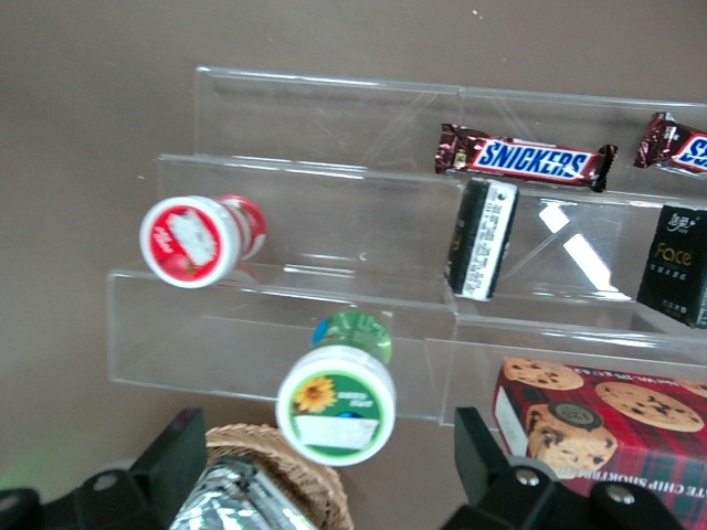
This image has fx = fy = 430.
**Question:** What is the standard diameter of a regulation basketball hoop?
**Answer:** 18 inches (about 46 cm)

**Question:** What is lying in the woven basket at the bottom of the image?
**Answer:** A shiny silver packet

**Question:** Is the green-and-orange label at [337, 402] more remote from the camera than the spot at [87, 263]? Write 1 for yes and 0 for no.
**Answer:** 0

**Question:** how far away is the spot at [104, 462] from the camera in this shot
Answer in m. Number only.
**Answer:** 0.483

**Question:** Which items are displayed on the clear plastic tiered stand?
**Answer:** The stand holds two Snickers bars, two small black boxes, a red and white container, a green and white container, and a red plaid box picturing cookies.

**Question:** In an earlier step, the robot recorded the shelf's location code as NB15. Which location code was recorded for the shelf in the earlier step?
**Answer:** The recorded location code was NB15.

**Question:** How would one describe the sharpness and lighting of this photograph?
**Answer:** The image is slightly soft and evenly lit, with some bright reflections on the clear plastic.

